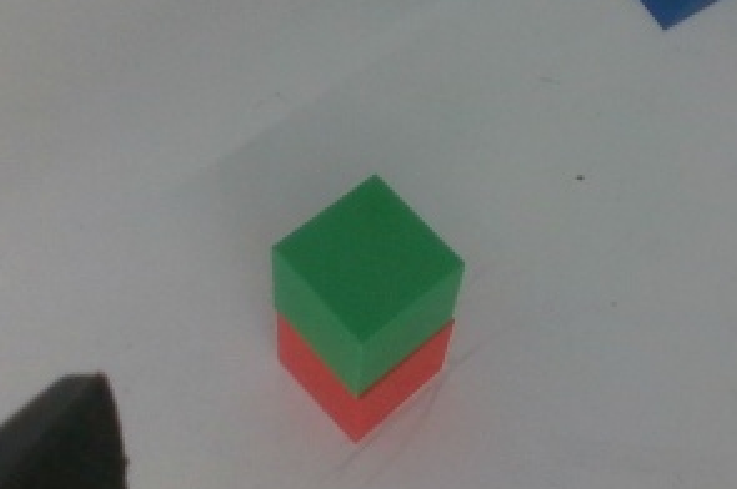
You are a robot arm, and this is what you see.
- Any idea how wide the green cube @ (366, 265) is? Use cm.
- It measures about 6.3 centimetres.
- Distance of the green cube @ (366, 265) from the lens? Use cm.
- It's roughly 40.0 centimetres from the lens.
